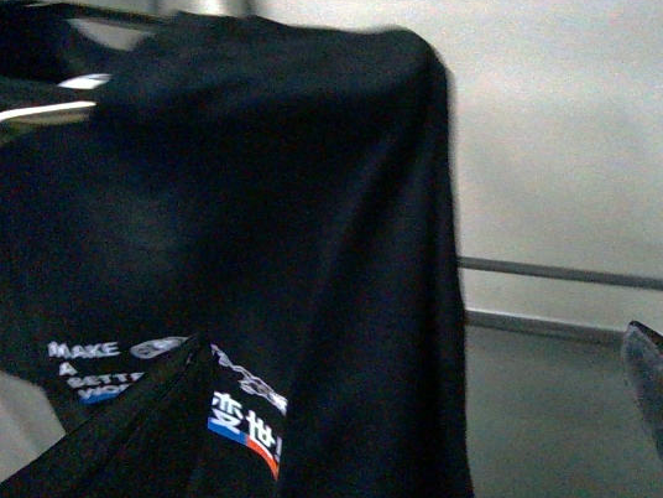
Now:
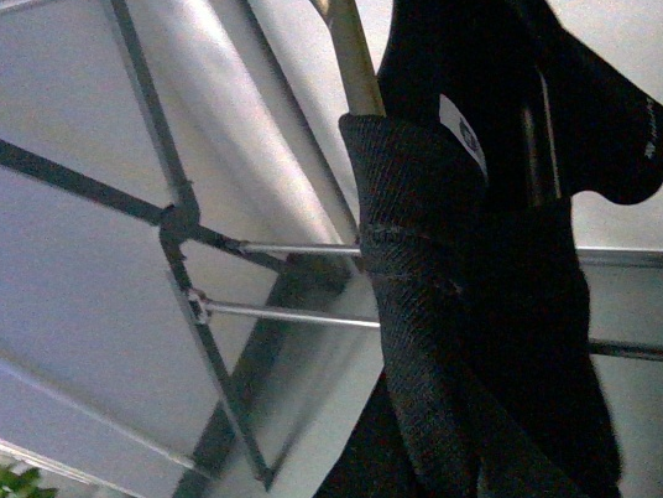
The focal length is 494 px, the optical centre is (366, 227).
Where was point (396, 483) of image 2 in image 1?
on the gripper
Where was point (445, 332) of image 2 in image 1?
on the gripper
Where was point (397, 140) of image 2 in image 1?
moved
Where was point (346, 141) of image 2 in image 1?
moved
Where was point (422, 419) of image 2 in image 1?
on the gripper
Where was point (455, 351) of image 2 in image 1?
on the gripper
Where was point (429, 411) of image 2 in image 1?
on the gripper
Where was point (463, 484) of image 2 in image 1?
on the gripper
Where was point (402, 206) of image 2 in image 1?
moved
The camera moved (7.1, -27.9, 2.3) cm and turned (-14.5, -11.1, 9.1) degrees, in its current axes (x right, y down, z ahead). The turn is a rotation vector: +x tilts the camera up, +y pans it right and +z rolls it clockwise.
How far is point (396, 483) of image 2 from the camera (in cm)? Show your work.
Match in image 1: it moves with the camera, so can't triangulate
Depth ≈ 6.0 cm
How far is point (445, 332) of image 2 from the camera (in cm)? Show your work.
Match in image 1: it moves with the camera, so can't triangulate
Depth ≈ 7.2 cm
